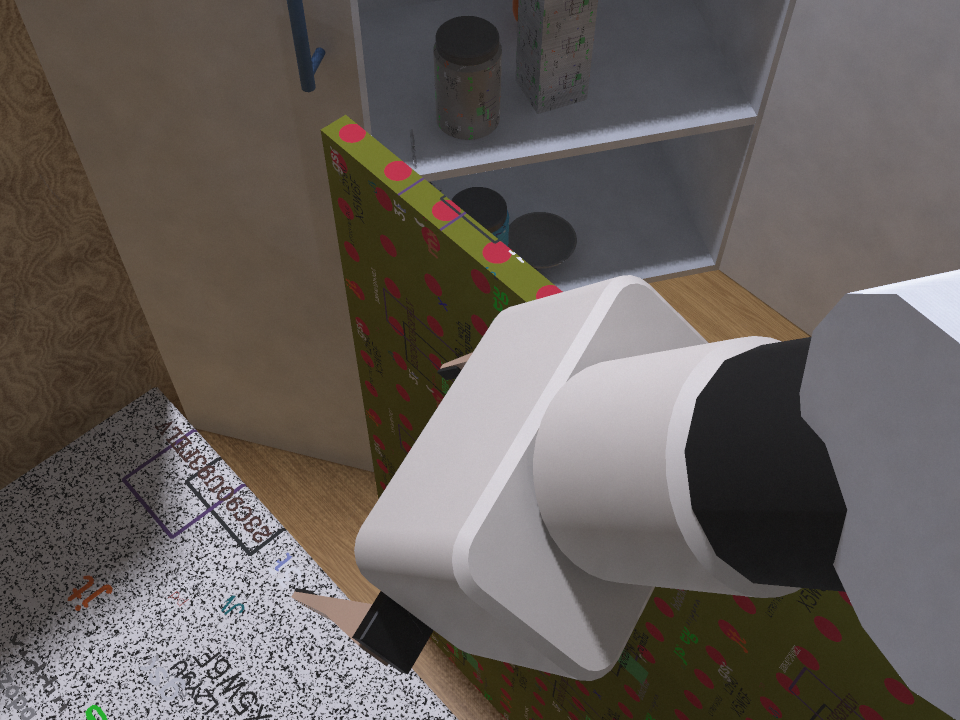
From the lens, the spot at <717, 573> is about 22.0 cm away.
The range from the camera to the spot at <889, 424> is 16.3 cm.
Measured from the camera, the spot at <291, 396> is 129.2 cm away.
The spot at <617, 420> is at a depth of 23.5 cm.
